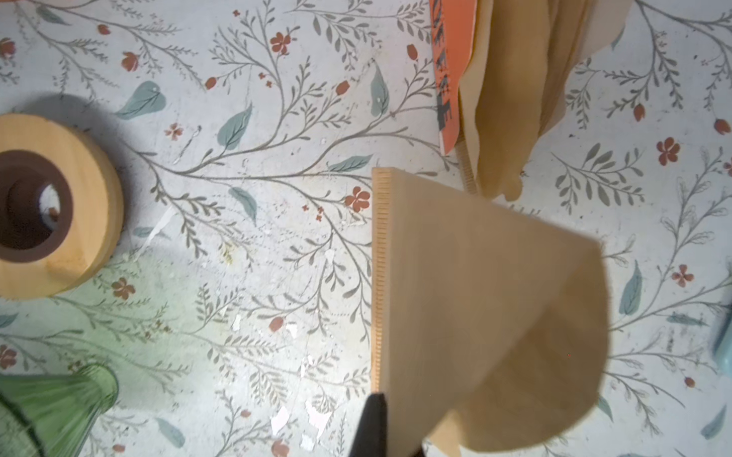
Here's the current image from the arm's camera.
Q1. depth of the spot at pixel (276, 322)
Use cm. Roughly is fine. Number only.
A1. 23

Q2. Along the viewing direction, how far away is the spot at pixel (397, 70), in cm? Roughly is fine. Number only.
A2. 22

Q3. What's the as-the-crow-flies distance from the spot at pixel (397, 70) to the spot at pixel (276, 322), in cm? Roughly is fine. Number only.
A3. 18

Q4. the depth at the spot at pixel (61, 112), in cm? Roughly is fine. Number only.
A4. 23

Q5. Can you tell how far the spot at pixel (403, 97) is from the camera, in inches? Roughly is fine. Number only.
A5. 9

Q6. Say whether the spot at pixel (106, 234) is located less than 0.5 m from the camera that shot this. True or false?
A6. True

